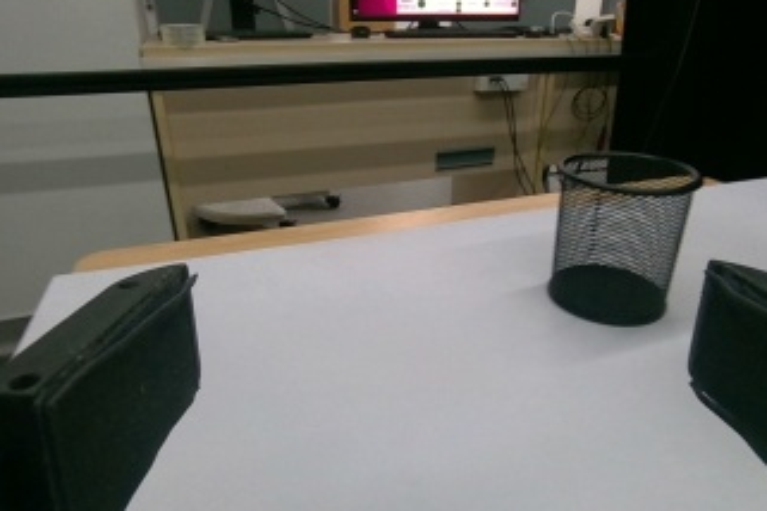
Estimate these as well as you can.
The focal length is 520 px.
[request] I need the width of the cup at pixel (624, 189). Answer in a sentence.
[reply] To grasp the cup at pixel (624, 189), the gripper must open about 3.0 in.
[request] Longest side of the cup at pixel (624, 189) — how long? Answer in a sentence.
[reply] Along its longest axis, the cup at pixel (624, 189) measures 4.9 in.
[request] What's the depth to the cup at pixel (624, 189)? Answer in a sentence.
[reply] From the lens, the cup at pixel (624, 189) is about 12.3 in away.
